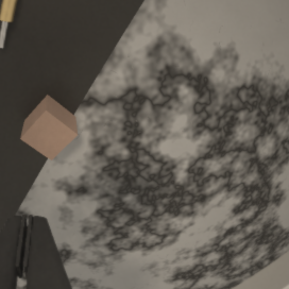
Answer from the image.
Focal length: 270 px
The distance from the camera to the surface at (45, 119) comes out to 15.3 cm.
The surface at (95, 132) lies at a distance from the block at (49, 128) of about 4.6 cm.
Measured from the camera, the block at (49, 128) is 15.7 cm away.
